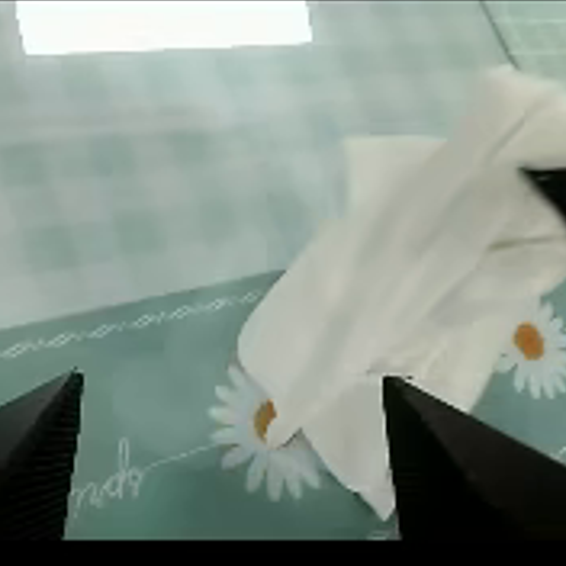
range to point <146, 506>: 22.3 inches
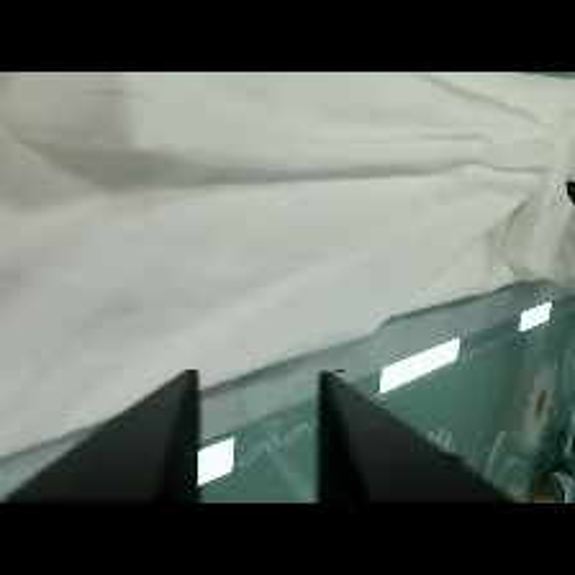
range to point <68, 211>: 8.1 inches
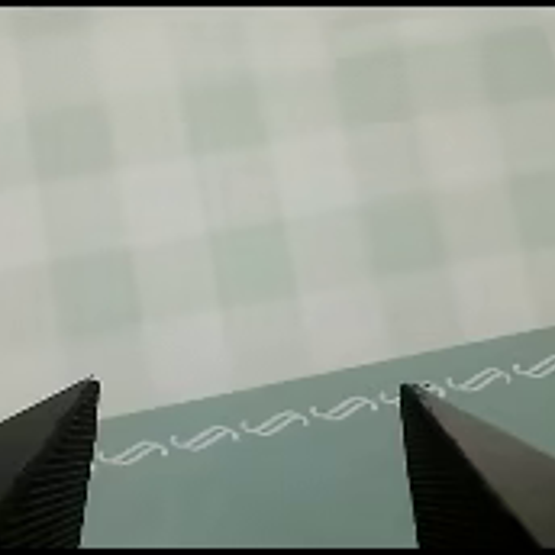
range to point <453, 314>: 15.3 inches
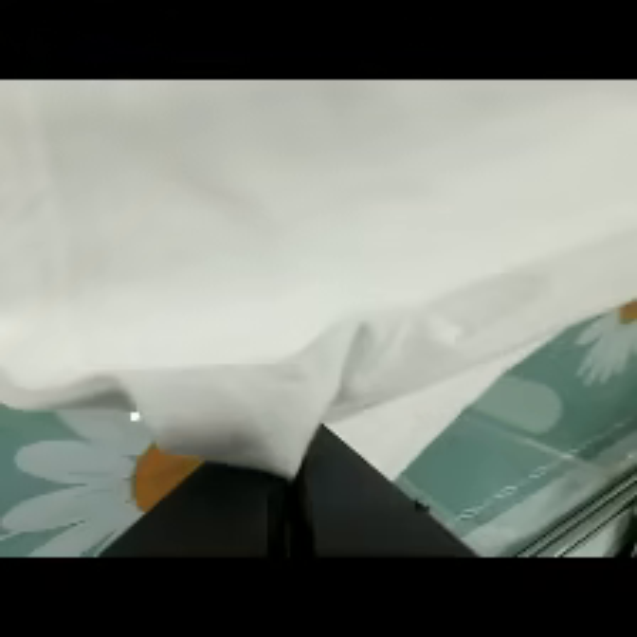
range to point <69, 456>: 7.9 inches
